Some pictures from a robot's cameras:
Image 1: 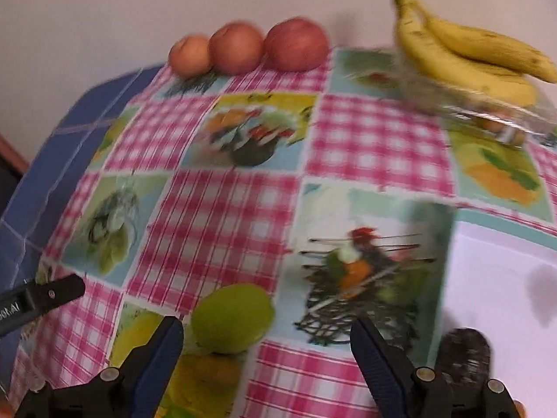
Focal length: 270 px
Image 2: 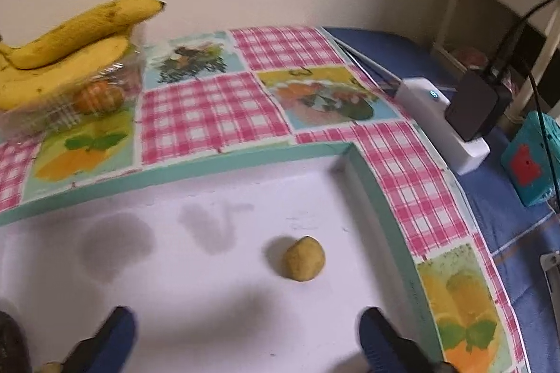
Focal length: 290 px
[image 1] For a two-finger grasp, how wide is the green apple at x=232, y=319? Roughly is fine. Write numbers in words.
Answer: five centimetres
